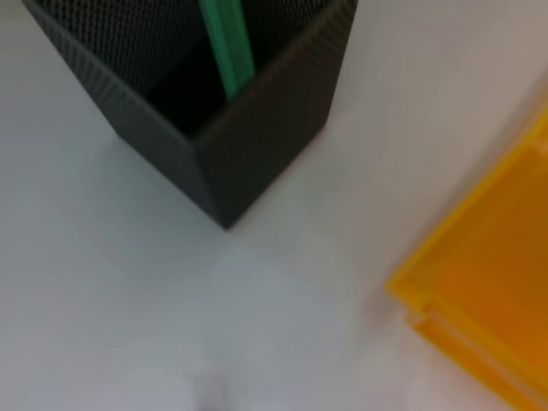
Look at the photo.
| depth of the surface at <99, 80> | 155 millimeters |
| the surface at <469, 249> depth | 233 millimeters |
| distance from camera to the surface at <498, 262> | 232 millimeters |
